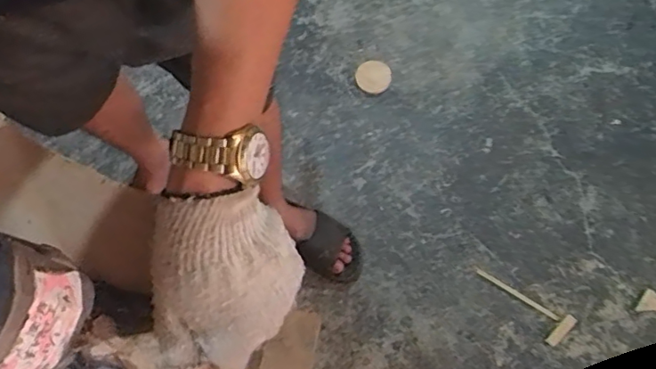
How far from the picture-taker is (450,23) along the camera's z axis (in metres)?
1.30

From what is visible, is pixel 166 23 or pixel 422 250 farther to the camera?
pixel 422 250

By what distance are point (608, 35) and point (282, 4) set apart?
1.18m

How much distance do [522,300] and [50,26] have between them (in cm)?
95.5

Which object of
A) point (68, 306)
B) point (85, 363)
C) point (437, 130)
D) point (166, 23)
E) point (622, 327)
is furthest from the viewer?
point (437, 130)

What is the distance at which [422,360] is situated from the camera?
1.09 m

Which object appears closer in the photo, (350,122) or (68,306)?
(68,306)

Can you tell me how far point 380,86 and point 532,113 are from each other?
0.34 metres

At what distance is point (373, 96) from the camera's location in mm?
1264

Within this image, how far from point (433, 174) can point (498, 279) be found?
0.845 ft

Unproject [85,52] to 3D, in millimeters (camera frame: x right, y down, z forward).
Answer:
(-244, -133, 553)

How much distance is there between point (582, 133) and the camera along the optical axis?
46.86 inches

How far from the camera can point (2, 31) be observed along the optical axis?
0.49 meters

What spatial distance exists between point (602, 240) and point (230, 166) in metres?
1.02

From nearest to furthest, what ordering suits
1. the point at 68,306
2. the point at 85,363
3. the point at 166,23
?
the point at 68,306
the point at 85,363
the point at 166,23

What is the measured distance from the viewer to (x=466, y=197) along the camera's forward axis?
3.871ft

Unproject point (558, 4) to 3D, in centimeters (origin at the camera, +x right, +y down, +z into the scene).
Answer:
(54.1, -42.2, 130.4)

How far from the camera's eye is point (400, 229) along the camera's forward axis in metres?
1.17

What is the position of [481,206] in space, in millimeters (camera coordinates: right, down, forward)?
(328, 47, 1170)

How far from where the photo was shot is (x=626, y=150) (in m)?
1.17

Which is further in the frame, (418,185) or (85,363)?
(418,185)

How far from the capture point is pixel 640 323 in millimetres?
1065

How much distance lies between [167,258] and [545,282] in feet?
3.14
